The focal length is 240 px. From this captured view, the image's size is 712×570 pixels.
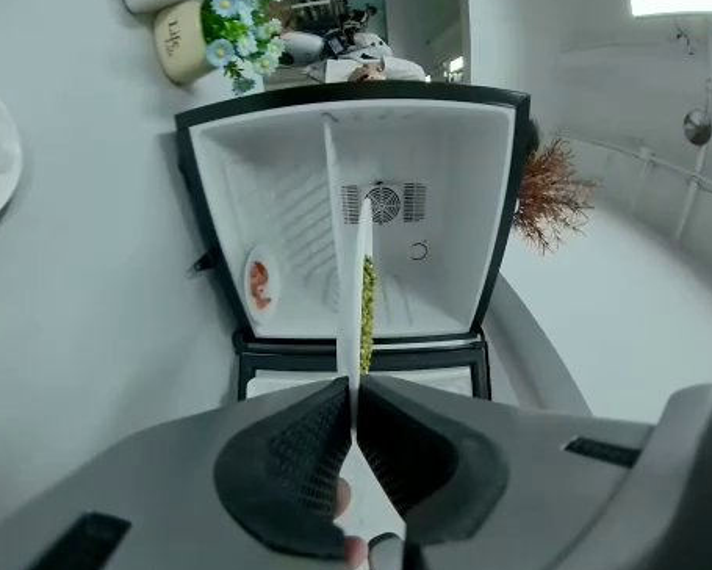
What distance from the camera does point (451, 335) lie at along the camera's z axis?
1.423 ft

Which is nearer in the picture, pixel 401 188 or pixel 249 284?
pixel 249 284

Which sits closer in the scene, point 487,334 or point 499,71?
point 487,334

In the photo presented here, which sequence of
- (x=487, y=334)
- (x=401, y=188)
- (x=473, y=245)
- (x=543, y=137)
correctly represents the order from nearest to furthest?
1. (x=473, y=245)
2. (x=401, y=188)
3. (x=487, y=334)
4. (x=543, y=137)

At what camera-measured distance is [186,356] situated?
31.0cm

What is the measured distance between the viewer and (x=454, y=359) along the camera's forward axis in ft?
1.296

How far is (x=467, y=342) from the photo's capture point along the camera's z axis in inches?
16.42

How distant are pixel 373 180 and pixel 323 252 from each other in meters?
0.211

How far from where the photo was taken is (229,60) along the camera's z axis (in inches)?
7.85

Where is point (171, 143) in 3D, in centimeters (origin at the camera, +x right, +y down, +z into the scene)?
(-27.1, -20.3, 25.4)

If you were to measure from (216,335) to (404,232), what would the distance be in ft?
1.483

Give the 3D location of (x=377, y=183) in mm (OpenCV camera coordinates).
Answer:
(48, -214, 472)

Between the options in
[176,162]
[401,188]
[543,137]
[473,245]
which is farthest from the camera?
[543,137]

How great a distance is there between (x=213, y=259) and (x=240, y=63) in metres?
0.298

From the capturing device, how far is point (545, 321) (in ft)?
1.815

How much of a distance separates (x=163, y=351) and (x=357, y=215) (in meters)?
0.442

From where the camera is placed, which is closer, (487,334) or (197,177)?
(197,177)

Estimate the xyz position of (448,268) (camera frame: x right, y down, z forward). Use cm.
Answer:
(20.4, -3.4, 50.4)

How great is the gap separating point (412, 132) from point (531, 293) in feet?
1.942

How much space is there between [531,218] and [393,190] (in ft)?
0.979

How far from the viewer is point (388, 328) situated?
449 mm

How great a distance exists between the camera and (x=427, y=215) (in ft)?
1.683

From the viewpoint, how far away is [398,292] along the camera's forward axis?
533 millimetres
